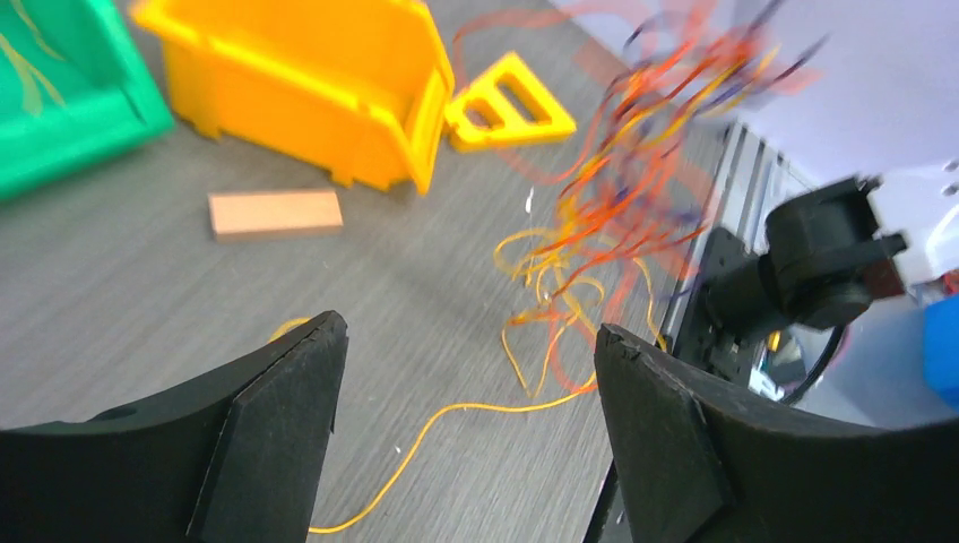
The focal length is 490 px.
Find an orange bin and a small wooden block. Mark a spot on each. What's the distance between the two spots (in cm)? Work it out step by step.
Orange bin: pixel (364, 79), depth ≈ 39.1 cm
Small wooden block: pixel (251, 215), depth ≈ 29.7 cm
Offset across the image ≈ 12.9 cm
Depth offset = 39.1 - 29.7 = 9.4 cm
Straight-line distance = √(offset across the image² + depth offset²) = √(12.9² + 9.4²) = 16.0 cm
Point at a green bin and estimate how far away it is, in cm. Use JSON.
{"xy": [85, 110], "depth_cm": 25.1}
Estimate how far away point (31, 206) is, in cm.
26.1
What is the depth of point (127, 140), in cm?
26.8
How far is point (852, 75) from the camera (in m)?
0.54
